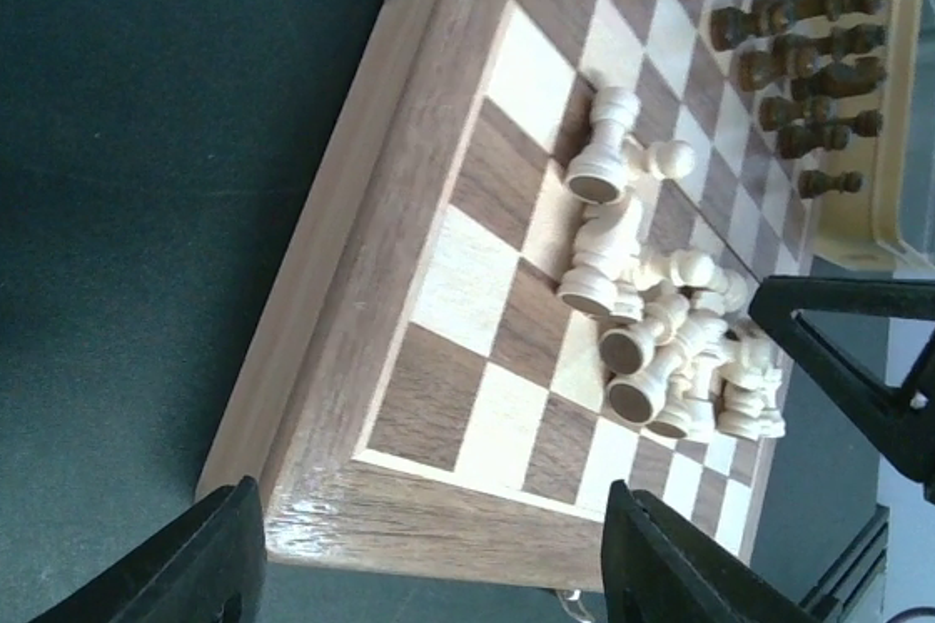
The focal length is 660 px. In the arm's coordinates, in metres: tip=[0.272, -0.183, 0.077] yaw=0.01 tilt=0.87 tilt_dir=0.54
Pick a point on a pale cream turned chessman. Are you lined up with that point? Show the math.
Pale cream turned chessman: pixel (613, 159)
Where the gripper would land if it went straight down: (255, 452)
Error right in the image: about 0.096 m
Error up in the image: about 0.067 m
Image right, in the arm's axes = (cos(yaw), sin(yaw)) = (cos(0.01), sin(0.01)) = (1.000, 0.010)
Image up, in the arm's axes = (-sin(yaw), cos(yaw)) = (-0.010, 1.000)
Move = error right * image right + error up * image up = 0.096 * (1.000, 0.010) + 0.067 * (-0.010, 1.000) = (0.095, 0.068) m
New position = tip + move = (0.272, -0.183) + (0.095, 0.068) = (0.367, -0.115) m
Distance to move = sqrt(0.095^2 + 0.068^2) = 0.117 m
Lined up (within 0.02 m)? 0.117 >= 0.02, so no
